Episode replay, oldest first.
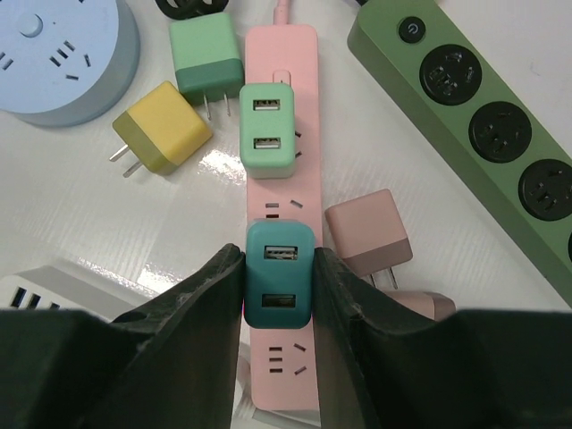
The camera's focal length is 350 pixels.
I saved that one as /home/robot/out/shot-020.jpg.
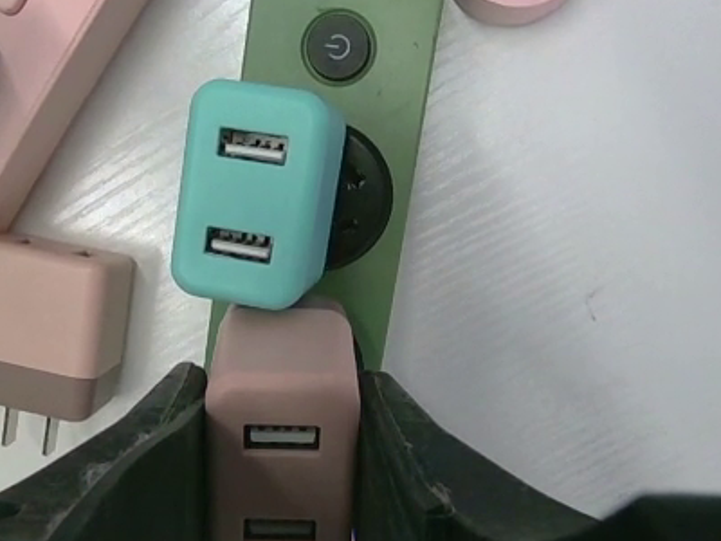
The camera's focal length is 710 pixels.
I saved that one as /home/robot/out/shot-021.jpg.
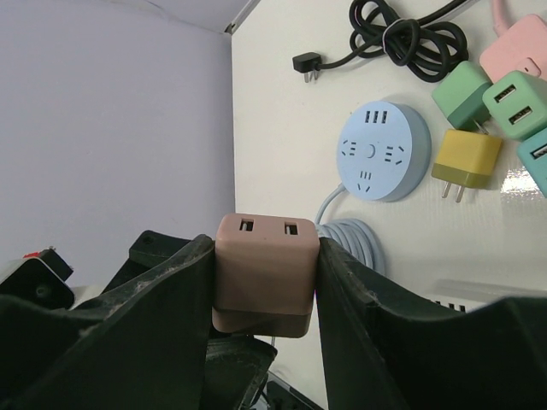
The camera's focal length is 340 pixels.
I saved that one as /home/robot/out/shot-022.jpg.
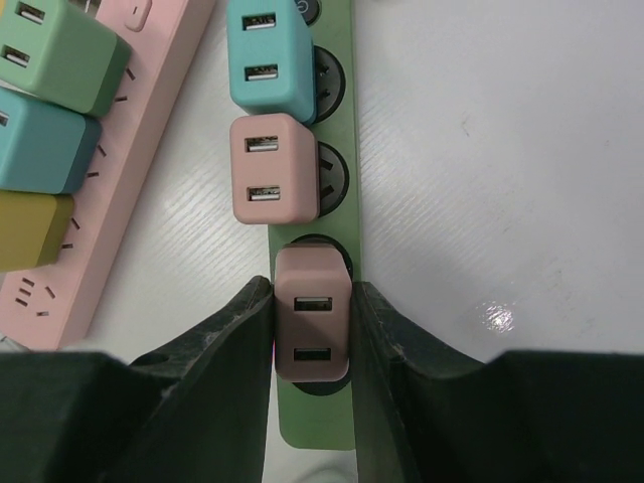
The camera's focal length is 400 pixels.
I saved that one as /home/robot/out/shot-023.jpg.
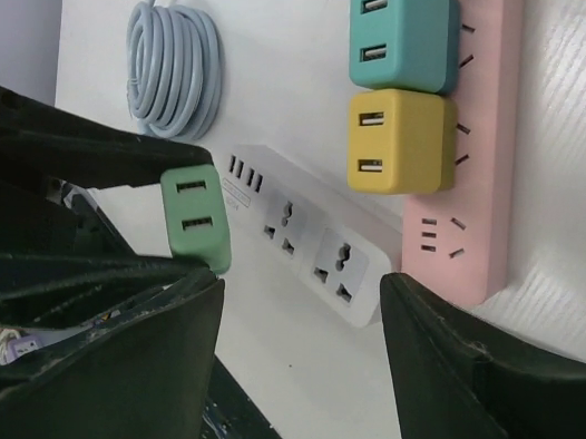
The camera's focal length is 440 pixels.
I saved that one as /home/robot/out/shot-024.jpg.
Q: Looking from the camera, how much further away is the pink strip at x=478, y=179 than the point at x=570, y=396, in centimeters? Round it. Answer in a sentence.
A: The pink strip at x=478, y=179 is farther by 14 centimeters.
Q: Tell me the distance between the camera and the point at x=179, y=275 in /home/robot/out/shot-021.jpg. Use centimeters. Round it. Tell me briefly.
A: 13 centimeters or so.
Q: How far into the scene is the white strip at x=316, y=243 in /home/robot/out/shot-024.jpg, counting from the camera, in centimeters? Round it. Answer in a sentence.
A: The camera is 25 centimeters from the white strip at x=316, y=243 in /home/robot/out/shot-024.jpg.
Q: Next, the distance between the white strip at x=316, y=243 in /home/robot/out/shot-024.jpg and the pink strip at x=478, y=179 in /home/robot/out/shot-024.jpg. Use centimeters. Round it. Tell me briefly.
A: Just about 10 centimeters.
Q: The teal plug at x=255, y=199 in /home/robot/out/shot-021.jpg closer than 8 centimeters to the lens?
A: Nope.
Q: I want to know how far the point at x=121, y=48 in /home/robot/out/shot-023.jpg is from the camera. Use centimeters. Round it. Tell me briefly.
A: Close to 19 centimeters.
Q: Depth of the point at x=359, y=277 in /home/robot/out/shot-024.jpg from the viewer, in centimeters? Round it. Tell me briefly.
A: Looks like 23 centimeters.
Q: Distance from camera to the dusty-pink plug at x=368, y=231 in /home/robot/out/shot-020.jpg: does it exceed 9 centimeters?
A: Yep.
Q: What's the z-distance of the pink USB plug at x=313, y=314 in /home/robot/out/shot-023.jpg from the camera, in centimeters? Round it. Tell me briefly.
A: 13 centimeters, roughly.
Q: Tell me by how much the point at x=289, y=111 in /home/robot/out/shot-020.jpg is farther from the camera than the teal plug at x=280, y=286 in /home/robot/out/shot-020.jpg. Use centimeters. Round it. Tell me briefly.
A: Approximately 3 centimeters.
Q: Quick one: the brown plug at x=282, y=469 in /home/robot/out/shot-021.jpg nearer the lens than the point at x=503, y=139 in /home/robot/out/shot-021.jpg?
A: Yep.
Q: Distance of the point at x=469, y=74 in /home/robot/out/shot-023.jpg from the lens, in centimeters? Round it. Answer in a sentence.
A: It's roughly 20 centimeters from the lens.
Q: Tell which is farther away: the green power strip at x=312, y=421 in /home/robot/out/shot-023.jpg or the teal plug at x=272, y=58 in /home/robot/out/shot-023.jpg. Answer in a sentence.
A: The green power strip is deeper.
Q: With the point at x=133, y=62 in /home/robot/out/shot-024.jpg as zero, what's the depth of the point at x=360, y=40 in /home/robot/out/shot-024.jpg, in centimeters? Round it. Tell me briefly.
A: Approximately -22 centimeters.
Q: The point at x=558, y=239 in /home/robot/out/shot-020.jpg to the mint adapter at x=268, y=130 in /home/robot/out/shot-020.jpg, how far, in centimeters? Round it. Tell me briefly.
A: roughly 18 centimeters
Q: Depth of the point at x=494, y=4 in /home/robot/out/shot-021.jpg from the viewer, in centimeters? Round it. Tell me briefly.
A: Close to 18 centimeters.
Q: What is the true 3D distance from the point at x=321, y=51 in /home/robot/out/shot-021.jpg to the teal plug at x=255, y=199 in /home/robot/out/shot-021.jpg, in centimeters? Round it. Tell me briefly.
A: 6 centimeters or so.
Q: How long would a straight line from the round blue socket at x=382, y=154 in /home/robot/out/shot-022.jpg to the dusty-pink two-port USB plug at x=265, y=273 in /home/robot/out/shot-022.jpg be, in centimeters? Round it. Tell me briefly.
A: Approximately 27 centimeters.
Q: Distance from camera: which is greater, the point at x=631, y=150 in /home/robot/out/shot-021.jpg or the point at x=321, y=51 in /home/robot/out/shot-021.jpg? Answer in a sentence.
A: It would be the point at x=631, y=150 in /home/robot/out/shot-021.jpg.
